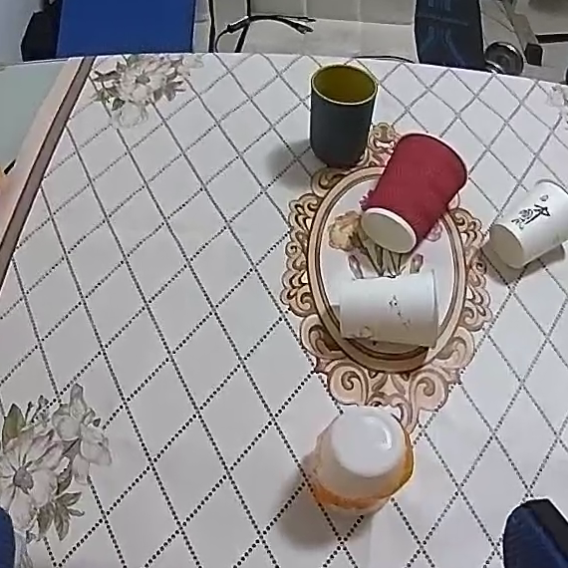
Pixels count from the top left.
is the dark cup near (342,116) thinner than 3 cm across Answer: no
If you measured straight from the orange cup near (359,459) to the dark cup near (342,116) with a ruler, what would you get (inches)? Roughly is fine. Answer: 14 in
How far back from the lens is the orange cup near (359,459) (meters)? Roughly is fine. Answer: 0.43 m
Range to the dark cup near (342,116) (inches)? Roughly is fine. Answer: 24 in
